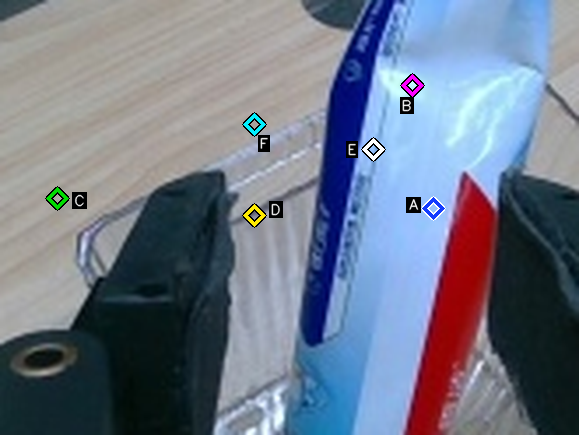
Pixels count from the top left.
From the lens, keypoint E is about 15.6cm away.
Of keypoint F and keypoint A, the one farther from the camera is keypoint F.
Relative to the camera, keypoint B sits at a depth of 15.1cm.
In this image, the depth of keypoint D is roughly 18.0cm.
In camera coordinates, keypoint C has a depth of 29.6cm.
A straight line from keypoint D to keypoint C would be 14.2cm long.
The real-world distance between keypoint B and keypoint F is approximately 16.9cm.
